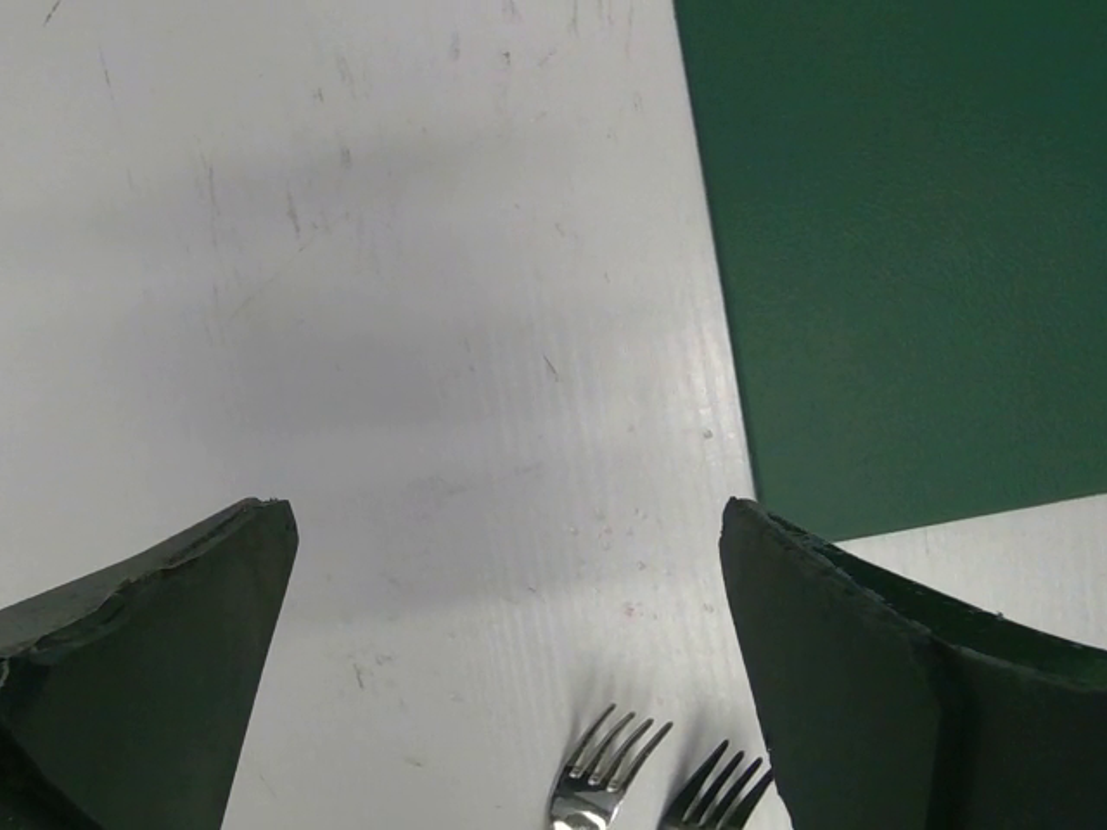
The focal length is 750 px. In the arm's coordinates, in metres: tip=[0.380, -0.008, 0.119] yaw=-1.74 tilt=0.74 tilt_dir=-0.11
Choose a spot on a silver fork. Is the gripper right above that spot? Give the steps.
Silver fork: pixel (597, 773)
Where the gripper would land: (524, 458)
Offset right in the picture ≈ 0.026 m
Offset up in the picture ≈ -0.111 m
Picture right, in the arm's axes = (cos(yaw), sin(yaw)) = (cos(-1.74), sin(-1.74)) = (-0.168, -0.986)
Picture up, in the arm's axes = (-sin(yaw), cos(yaw)) = (0.986, -0.168)
Move = offset right · picture right + offset up · picture up = 0.026 · (-0.168, -0.986) + (-0.111) · (0.986, -0.168) = (-0.114, -0.007) m
New position = tip + move = (0.380, -0.008) + (-0.114, -0.007) = (0.266, -0.015) m
Length of the move = √((-0.114)² + (-0.007)²) = 0.114 m
Lined up (within 0.02 m)? 0.114 ≥ 0.02, so no
